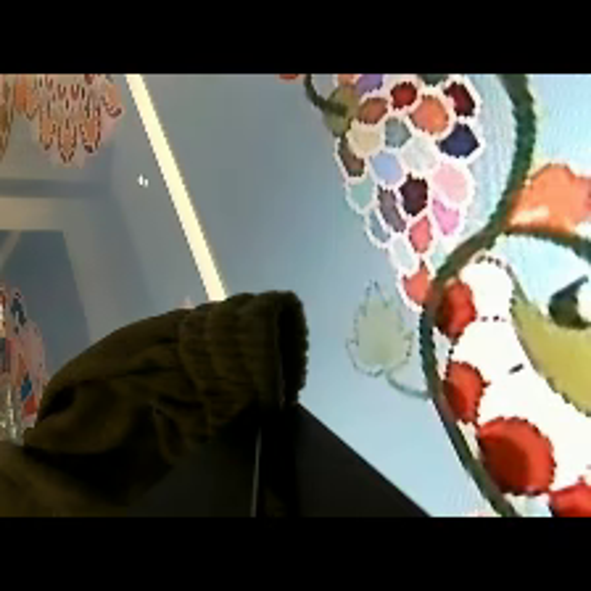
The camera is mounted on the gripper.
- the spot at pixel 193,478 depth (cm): 11.5
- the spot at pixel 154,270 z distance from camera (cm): 40.5
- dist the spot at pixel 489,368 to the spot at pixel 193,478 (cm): 14.3
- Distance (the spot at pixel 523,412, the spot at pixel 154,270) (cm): 26.1
